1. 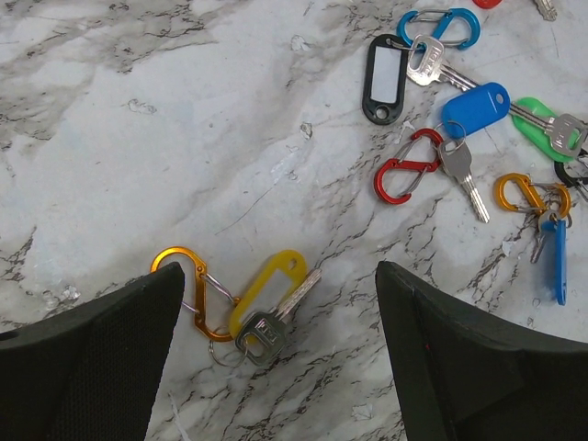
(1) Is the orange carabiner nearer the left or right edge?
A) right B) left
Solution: B) left
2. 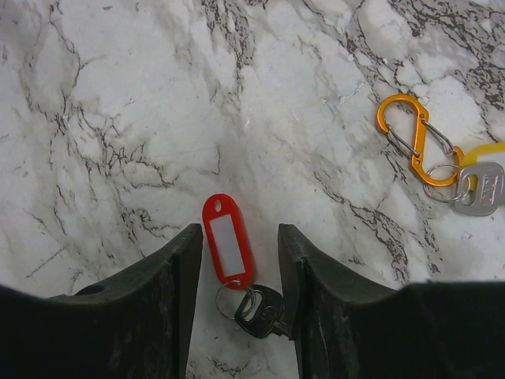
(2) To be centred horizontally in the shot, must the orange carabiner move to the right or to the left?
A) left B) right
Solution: A) left
